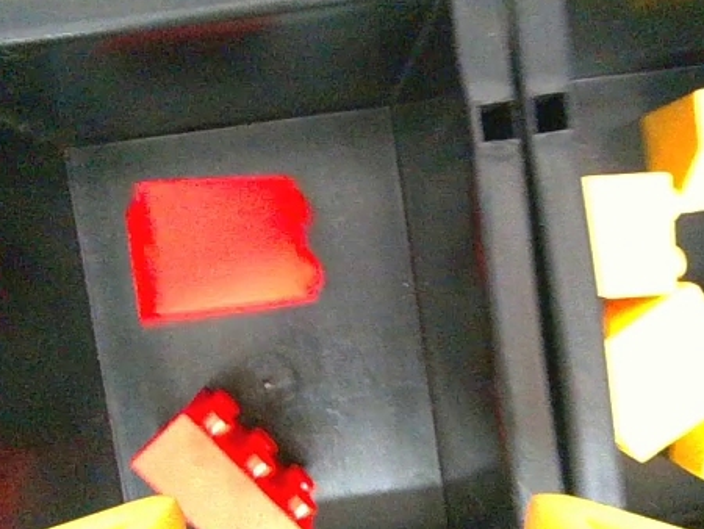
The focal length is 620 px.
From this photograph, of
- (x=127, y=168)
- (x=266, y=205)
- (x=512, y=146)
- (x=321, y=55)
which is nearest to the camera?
(x=512, y=146)

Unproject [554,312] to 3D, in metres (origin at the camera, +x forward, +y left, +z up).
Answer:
(0.114, -0.038, -0.009)

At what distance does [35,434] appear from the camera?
0.137 metres

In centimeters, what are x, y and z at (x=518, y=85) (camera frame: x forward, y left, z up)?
(11.5, -3.1, 3.3)

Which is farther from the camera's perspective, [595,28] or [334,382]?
[334,382]

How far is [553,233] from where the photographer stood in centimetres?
11.4

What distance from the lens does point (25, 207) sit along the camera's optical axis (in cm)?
15.2

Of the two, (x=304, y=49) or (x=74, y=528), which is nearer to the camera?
(x=74, y=528)

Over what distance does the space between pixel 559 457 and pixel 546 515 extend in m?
0.034

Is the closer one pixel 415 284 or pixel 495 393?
pixel 495 393

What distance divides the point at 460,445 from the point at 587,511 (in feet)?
0.247

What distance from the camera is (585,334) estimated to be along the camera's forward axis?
11.4 cm

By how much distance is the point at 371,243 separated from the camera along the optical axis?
187mm

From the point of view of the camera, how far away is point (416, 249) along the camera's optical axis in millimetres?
178

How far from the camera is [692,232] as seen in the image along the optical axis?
0.194m

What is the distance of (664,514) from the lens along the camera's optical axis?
0.194m

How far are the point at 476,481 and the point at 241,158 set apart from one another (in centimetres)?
11.2

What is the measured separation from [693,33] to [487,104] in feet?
0.286

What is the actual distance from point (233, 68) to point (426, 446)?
122mm

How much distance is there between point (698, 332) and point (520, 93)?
0.090 m

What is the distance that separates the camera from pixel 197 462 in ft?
0.507

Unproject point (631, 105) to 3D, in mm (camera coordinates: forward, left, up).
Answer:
(193, -86, 49)

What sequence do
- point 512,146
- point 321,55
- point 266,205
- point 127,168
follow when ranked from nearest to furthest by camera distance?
point 512,146
point 321,55
point 266,205
point 127,168
